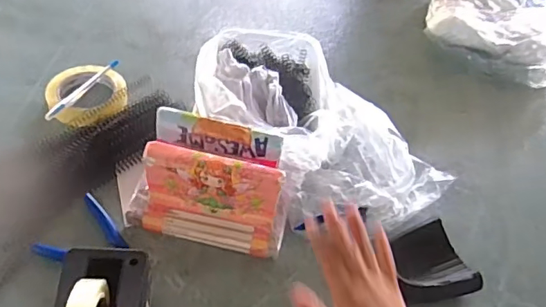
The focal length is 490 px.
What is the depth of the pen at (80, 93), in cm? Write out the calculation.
Opposite edges: (45, 119), (118, 62)
Physical size across the line of sight ≈ 13.2 cm
Size in the image = sqrt((118 - 45)^2 + (119 - 62)^2) = 93 px
Distance = focal length * physical size / size in the image = 490 * 13.2 / 93 = 69.5 cm
